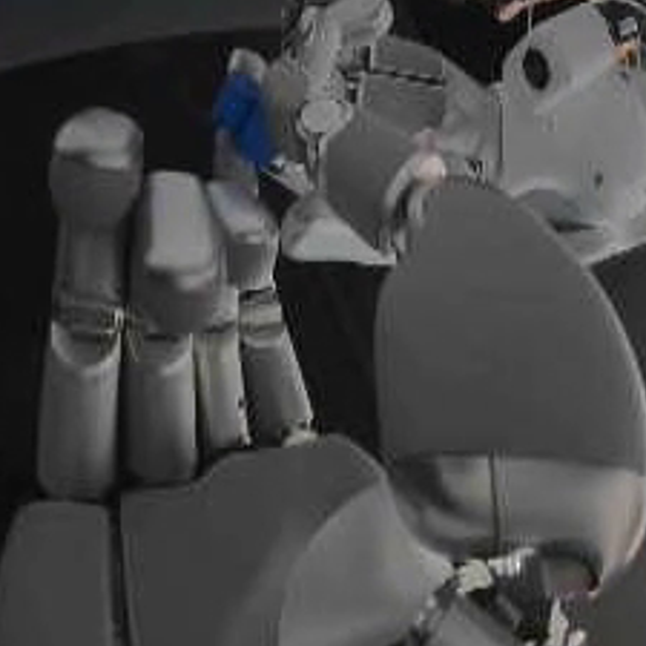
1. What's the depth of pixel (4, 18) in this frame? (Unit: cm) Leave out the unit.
17.6
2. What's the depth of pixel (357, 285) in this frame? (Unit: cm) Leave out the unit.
116.6
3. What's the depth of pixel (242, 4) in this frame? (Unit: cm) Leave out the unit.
41.1
